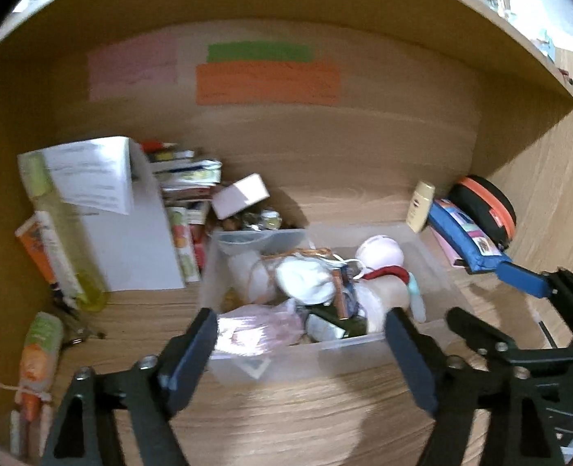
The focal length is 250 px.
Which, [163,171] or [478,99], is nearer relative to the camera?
[163,171]

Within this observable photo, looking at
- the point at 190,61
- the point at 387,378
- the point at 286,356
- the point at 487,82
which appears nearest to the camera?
the point at 286,356

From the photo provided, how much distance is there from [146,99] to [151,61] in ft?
0.188

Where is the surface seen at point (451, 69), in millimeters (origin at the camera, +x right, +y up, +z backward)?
(288, 302, -306)

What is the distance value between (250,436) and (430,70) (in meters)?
0.555

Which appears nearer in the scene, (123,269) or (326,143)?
(123,269)

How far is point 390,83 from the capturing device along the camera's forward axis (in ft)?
1.061

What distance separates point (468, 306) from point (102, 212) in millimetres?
414

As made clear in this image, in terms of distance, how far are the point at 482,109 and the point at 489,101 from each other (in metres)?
0.026

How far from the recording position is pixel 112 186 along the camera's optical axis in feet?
0.588

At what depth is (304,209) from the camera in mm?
429

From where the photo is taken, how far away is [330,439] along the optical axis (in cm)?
16.4

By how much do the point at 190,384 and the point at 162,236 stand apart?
232 mm

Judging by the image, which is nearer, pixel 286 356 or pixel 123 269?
pixel 286 356

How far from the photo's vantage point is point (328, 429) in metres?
0.172

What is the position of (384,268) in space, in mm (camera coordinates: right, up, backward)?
(104, -37, -253)

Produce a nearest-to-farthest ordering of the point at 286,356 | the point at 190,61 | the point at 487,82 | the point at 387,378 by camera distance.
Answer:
the point at 286,356 < the point at 387,378 < the point at 190,61 < the point at 487,82

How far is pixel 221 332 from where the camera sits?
161 millimetres

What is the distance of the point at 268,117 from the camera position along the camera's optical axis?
337 millimetres

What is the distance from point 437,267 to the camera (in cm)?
24.8

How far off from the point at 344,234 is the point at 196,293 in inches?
8.15

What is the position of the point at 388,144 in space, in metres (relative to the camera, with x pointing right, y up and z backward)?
(0.171, 0.153, -0.384)

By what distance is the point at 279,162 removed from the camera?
37.7 centimetres
